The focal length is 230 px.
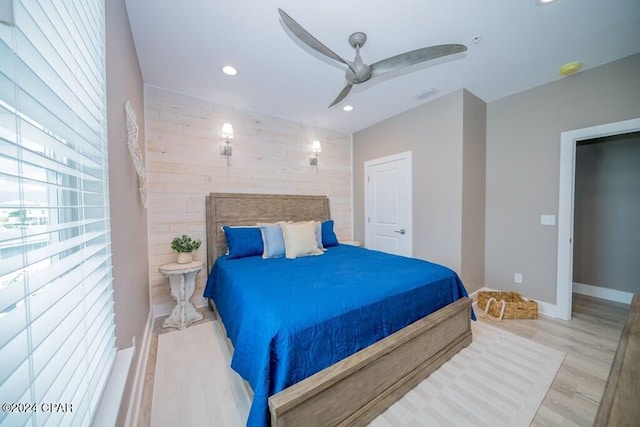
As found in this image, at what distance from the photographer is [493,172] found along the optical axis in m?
3.14

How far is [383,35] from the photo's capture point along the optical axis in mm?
1924

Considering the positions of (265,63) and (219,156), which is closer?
(265,63)

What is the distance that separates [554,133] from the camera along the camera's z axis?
8.70 ft

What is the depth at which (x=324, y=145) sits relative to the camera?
4004mm

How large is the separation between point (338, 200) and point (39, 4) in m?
3.78

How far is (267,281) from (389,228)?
250 cm

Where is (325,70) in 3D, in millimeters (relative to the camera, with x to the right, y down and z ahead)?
(57, -1470, 2375)

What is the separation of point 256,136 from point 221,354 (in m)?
2.66

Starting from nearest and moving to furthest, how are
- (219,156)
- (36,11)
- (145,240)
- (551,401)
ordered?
(36,11) < (551,401) < (145,240) < (219,156)

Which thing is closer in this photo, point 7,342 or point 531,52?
point 7,342

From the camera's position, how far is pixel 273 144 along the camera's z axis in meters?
3.45

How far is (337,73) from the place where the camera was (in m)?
2.42

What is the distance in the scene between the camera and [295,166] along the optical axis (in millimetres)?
3664

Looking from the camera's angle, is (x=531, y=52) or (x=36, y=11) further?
(x=531, y=52)

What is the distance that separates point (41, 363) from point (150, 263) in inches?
97.5

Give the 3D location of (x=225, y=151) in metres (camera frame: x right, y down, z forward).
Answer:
(-1.24, -0.81, 3.02)

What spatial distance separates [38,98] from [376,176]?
12.1 feet

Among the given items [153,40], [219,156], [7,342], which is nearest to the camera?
[7,342]

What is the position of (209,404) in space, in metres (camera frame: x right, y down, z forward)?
(-0.73, 1.26, 1.52)

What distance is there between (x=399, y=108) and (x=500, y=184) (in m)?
1.70

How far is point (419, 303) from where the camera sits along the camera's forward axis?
1770 mm

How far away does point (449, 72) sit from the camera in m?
2.45
